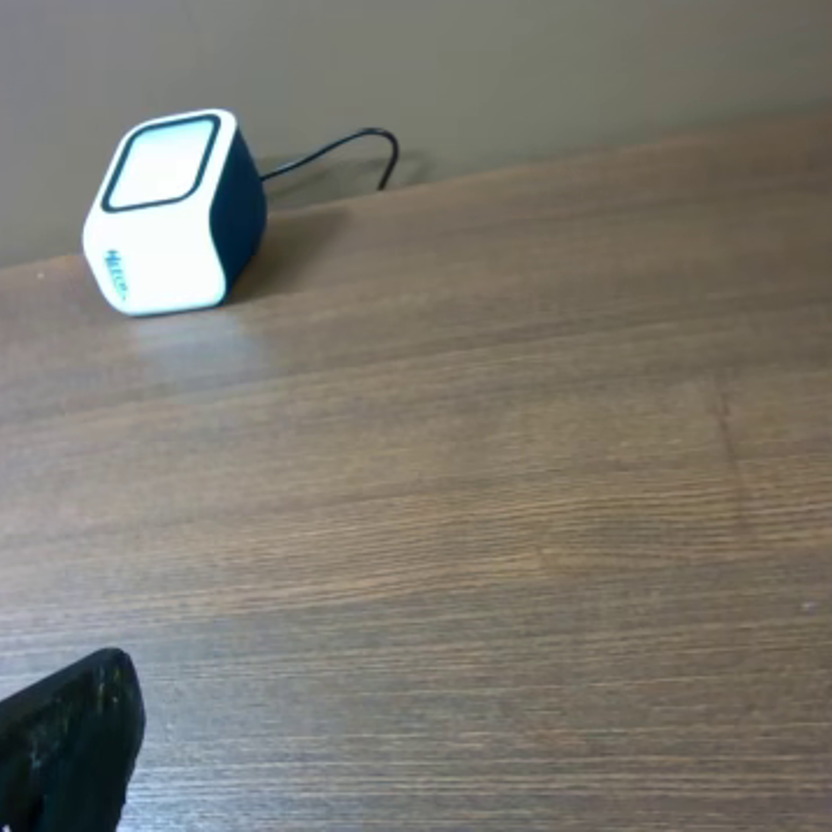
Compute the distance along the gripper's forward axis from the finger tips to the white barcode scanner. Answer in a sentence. Depth-wise, along the approach, the white barcode scanner lies in front of the fingers by 15.1 inches.
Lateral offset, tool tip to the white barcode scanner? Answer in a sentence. For the fingers to line up with the white barcode scanner, the hand should shift 8.0 inches to the left.
